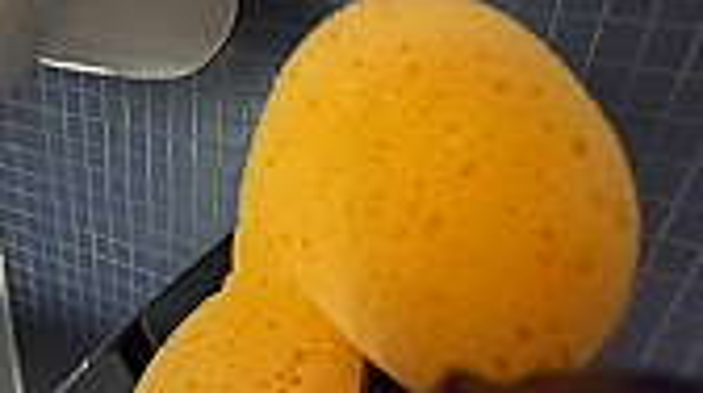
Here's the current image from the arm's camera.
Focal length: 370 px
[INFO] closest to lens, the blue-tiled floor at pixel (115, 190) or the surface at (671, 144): the surface at (671, 144)
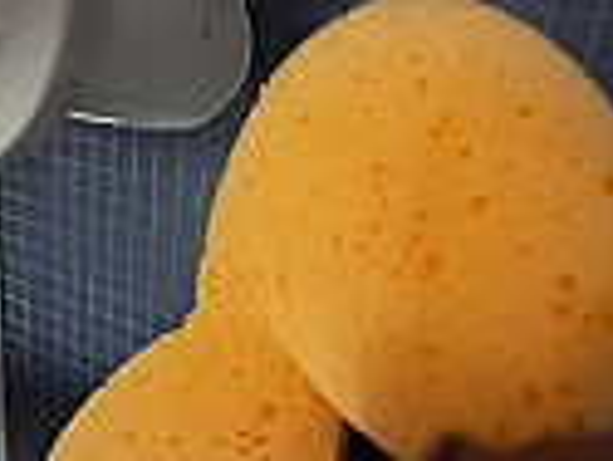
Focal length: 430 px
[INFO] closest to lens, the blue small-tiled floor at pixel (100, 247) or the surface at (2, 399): the blue small-tiled floor at pixel (100, 247)
